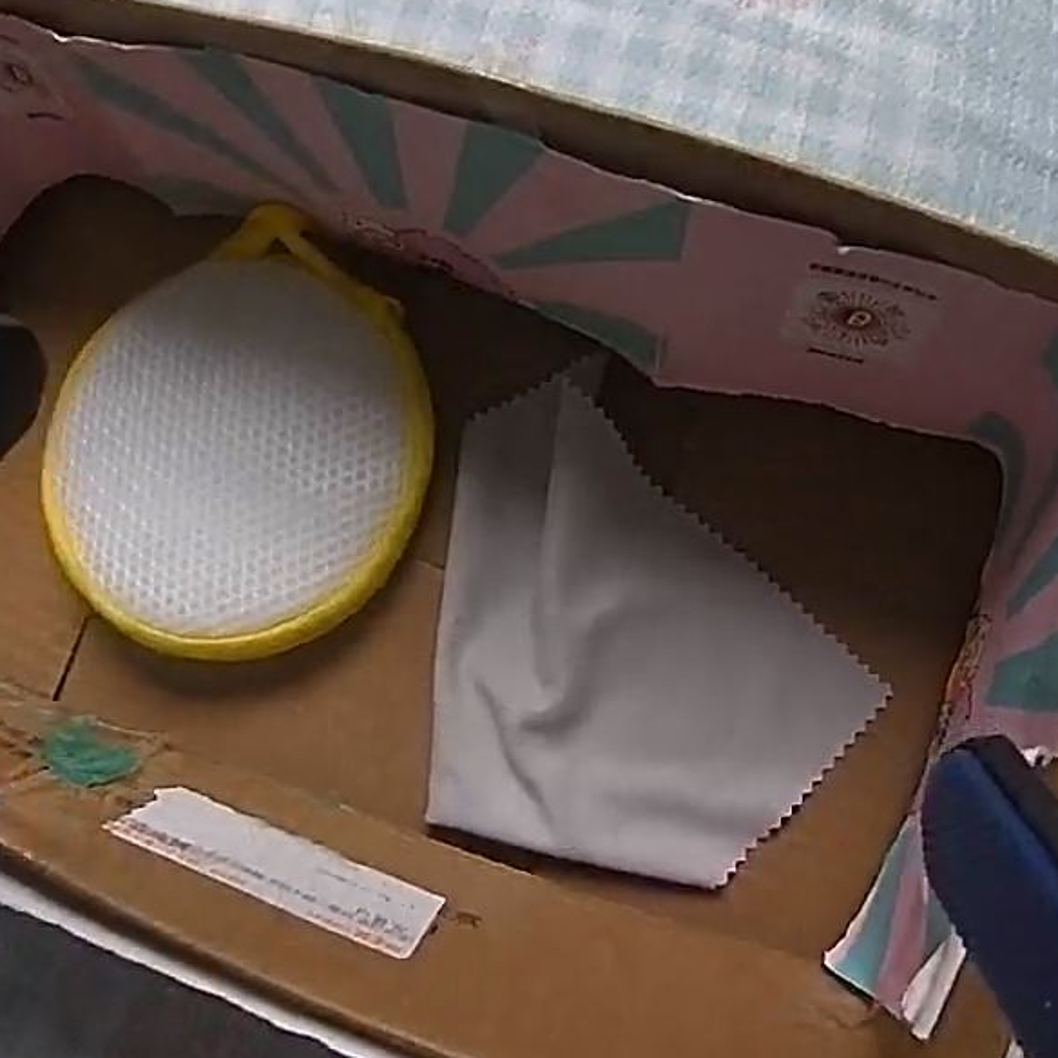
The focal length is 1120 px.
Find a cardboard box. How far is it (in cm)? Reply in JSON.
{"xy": [680, 1020], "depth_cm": 19.1}
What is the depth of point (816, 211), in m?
0.196
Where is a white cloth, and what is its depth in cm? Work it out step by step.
Location: (640, 702)
Edge pixels: (451, 536), (749, 850)
Size in the image = sqrt((749 - 451)**2 + (850 - 536)**2) = 433 px
True size ~ 10.9 cm
Distance = focal length * true size / size in the image = 1120 * 10.9 / 433 = 28.2 cm
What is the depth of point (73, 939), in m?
0.273
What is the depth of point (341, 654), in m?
0.282
